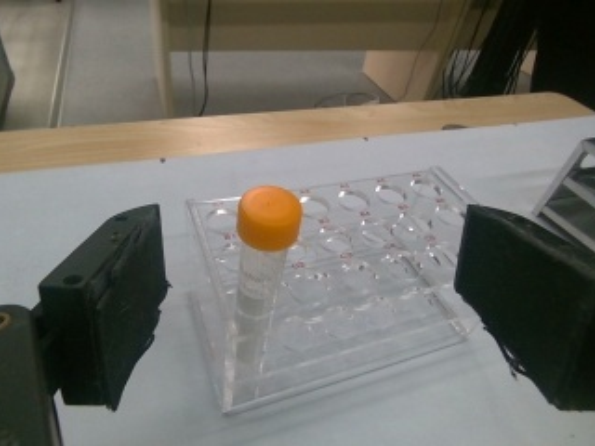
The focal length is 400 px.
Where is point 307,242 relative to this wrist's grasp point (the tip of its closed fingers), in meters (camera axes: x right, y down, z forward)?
(0.002, 0.003, 0.077)

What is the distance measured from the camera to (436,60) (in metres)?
1.691

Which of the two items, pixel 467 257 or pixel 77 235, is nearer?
pixel 467 257

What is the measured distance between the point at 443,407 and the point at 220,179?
8.79 inches

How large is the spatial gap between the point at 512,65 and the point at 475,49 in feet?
1.139

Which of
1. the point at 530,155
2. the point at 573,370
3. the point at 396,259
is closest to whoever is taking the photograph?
the point at 573,370

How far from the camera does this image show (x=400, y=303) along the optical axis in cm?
19.4

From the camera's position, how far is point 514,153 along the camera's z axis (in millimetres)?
430

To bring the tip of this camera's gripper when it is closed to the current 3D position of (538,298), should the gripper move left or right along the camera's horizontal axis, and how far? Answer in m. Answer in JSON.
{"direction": "right", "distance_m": 0.044}

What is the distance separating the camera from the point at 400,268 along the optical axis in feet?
0.619

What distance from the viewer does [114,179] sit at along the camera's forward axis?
0.310 meters

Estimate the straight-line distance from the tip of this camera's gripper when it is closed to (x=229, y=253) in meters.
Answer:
0.073

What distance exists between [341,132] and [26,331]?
0.422 meters

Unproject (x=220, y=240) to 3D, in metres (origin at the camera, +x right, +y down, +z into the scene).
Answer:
(-0.035, 0.008, 0.182)

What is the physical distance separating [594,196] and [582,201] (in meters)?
0.020

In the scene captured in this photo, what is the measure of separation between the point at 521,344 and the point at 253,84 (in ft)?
6.784

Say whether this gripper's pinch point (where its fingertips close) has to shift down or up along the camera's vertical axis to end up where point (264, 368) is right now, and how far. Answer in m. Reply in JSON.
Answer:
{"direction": "down", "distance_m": 0.068}

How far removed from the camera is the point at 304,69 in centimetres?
223.2

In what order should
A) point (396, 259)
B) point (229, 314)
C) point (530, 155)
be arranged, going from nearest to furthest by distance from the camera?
1. point (229, 314)
2. point (396, 259)
3. point (530, 155)

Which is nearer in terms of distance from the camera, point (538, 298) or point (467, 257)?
point (538, 298)

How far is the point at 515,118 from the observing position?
21.27 inches

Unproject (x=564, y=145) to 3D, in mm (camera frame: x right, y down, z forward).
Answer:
(290, -84, 460)

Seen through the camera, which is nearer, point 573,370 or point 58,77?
point 573,370

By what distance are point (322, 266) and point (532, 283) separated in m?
0.105

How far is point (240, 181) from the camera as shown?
1.085 feet

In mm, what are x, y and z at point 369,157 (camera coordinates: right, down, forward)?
(66, -62, 385)

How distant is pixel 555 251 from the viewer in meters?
0.078
